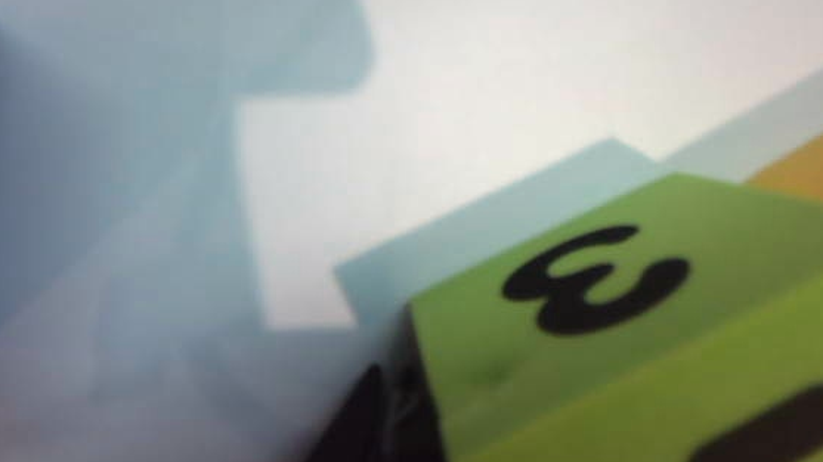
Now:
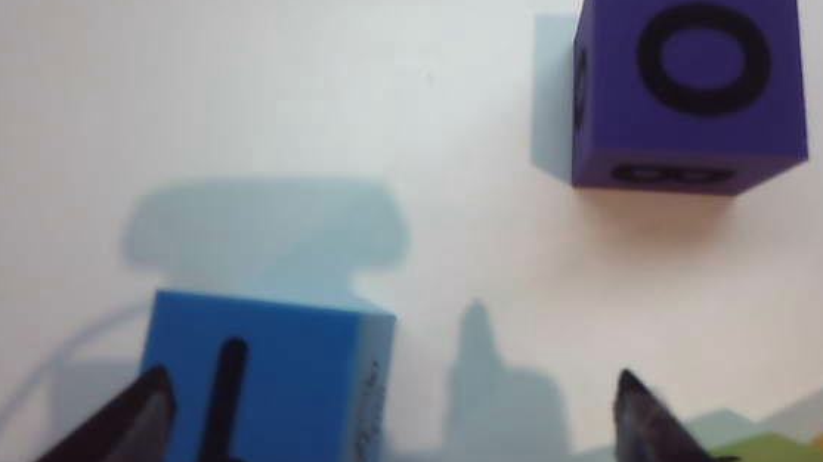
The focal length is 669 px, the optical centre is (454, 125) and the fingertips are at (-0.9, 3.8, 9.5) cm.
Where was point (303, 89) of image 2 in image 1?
out of view
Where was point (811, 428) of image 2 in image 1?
[753, 158]
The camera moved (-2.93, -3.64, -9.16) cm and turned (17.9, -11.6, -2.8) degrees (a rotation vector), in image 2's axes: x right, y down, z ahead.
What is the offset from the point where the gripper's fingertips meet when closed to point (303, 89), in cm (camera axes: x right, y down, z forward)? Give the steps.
Same point in image 1: out of view, so can't triangulate
Depth by eye ≈ 22.7 cm
Right of the camera = (x - centre x) × depth / focal length = (303 - 454) × 22.7 / 669 = -5.1 cm
Down from the camera = (y - centre y) × depth / focal length = (89 - 125) × 22.7 / 669 = -1.2 cm
Offset = (right, down, depth) - fingertips = (-5.1, -1.2, 22.7) - (-0.9, 3.8, 9.5) = (-4.2, -5.0, 13.2) cm
Between the fingers? no
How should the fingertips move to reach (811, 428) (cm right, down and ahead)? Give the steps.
Same point in image 1: (753, 158)
Lens distortion: small
With the camera's turn undone = (753, 158) rotated by (-17.9, 11.6, 2.8) degrees = (960, 420)
Shift in x = 960 - 811 = 149 px
Pixels from centre = 960 - 454 = 506 px
Depth = (focal length × move right - pixels from centre × move ahead) / shift = (669 × (-2.93) - 506 × (-9.16)) / 149 = (-1960.17 - (-4634.96)) / 149 = 2674.79 / 149 = 18.0 cm
Right of the camera = (x - centre x) × depth / focal length = (811 - 454) × 18.0 / 669 = 9.6 cm
Down from the camera = (y - centre y) × depth / focal length = (428 - 125) × 18.0 / 669 = 8.2 cm
Offset = (right, down, depth) - fingertips = (9.6, 8.2, 18.0) - (-0.9, 3.8, 9.5) = (10.5, 4.4, 8.5) cm
Between the fingers? no
